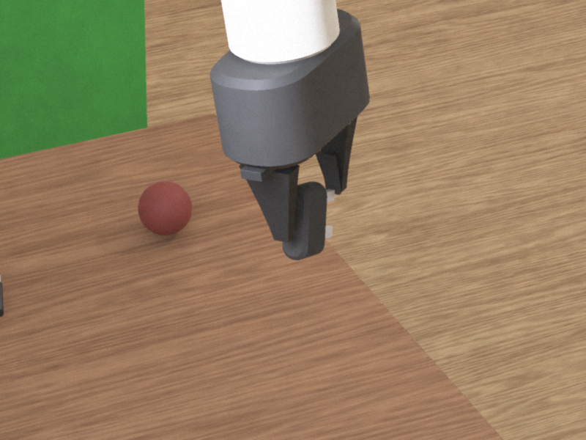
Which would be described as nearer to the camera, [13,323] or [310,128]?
[310,128]

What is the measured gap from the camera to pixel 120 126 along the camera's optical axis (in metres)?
2.189

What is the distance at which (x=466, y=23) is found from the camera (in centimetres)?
424.4

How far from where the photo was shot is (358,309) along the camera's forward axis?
1.708 meters

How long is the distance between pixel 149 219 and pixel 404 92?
7.411 ft

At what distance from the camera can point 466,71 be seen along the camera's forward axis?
13.348 ft

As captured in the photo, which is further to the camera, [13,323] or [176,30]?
[176,30]

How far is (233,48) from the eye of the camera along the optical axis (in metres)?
1.155

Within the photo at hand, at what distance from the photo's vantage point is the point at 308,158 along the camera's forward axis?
115.5 cm

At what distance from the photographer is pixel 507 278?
345.9cm

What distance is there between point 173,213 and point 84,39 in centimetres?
40.5

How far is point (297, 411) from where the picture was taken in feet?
5.220

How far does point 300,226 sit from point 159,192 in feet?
1.903

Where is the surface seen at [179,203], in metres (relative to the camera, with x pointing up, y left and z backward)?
(0.014, 0.096, -1.772)

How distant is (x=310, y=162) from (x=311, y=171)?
0.031 metres

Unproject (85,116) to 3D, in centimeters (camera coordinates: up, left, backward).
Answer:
(10.7, 21.4, -216.3)

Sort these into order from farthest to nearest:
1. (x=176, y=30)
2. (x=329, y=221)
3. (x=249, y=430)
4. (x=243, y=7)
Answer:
(x=176, y=30) > (x=329, y=221) > (x=249, y=430) > (x=243, y=7)
